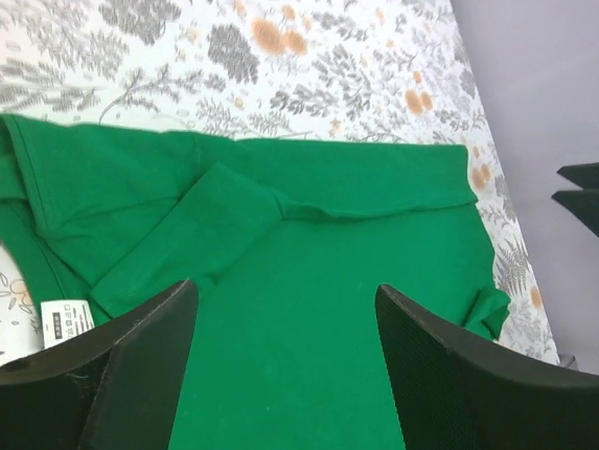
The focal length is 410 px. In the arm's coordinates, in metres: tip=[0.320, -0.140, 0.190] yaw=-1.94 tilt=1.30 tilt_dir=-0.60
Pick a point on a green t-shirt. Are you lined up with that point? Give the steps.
Green t-shirt: at (289, 230)
Spot straight below the gripper: (125, 334)
Offset right in the image: about 0.135 m
Offset up in the image: about 0.106 m
Image right, in the arm's axes = (cos(yaw), sin(yaw)) = (cos(-1.94), sin(-1.94)) = (-0.361, -0.933)
Image up, in the arm's axes = (-sin(yaw), cos(yaw)) = (0.933, -0.361)
Move = offset right * image right + offset up * image up = 0.135 * (-0.361, -0.933) + 0.106 * (0.933, -0.361) = (0.050, -0.164) m
New position = tip + move = (0.320, -0.140) + (0.050, -0.164) = (0.370, -0.304) m
Distance to move = sqrt(0.050^2 + (-0.164)^2) = 0.171 m
Lined up (within 0.02 m)? 0.171 >= 0.02, so no
